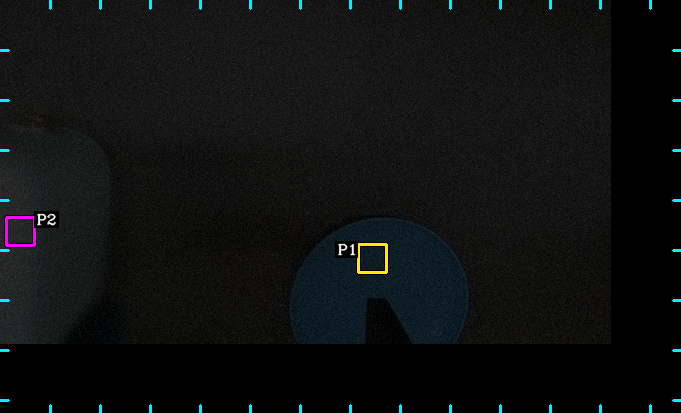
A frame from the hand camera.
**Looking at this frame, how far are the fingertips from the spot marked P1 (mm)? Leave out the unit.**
331

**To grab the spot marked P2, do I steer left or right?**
left

